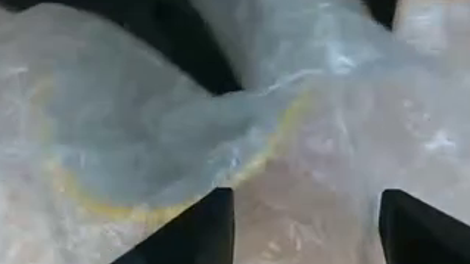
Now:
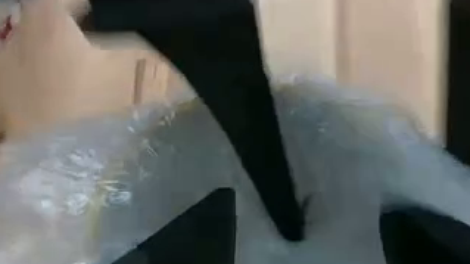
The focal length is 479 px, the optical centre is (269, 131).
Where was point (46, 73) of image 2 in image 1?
out of view
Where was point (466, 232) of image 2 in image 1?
on the gripper
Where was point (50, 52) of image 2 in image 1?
out of view
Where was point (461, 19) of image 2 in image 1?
moved
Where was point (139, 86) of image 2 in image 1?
out of view
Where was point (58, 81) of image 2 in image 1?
out of view
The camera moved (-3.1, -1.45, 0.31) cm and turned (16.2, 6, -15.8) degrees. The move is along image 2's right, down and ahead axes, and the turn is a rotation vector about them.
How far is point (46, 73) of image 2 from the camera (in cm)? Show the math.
Same point in image 1: out of view, so can't triangulate
Estimated depth ≈ 26.3 cm
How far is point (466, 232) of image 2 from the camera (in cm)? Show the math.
Same point in image 1: it moves with the camera, so can't triangulate
Estimated depth ≈ 8.3 cm
